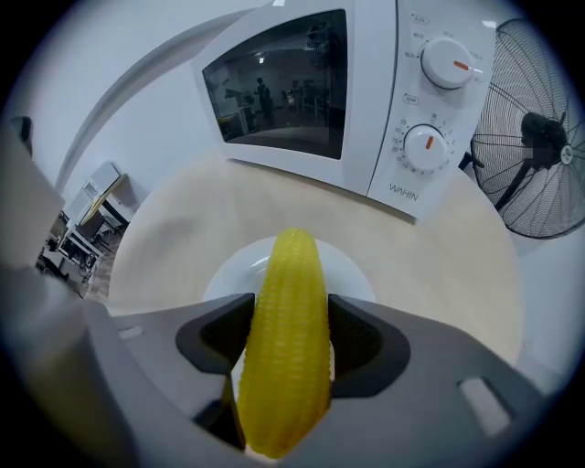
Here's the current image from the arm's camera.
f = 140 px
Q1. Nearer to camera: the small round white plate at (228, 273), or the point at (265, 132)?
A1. The small round white plate at (228, 273) is nearer the lens.

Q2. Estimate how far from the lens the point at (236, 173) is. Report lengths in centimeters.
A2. The point at (236, 173) sits about 28.0 cm away.

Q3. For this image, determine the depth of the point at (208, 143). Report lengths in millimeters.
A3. Somewhere near 464 mm.

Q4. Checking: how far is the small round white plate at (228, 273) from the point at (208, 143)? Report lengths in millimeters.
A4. Somewhere around 593 mm.

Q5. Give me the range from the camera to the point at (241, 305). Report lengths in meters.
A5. I'd say 0.072 m.

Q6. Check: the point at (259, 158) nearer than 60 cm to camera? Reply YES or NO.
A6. YES

